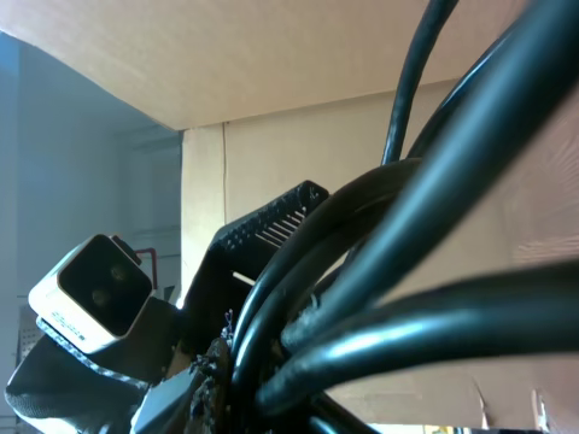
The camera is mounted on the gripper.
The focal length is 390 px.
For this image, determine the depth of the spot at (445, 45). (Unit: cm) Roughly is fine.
approx. 75cm
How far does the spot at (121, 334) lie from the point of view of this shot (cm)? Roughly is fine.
approx. 17cm
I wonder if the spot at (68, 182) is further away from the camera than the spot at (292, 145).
yes
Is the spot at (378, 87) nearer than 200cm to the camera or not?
yes
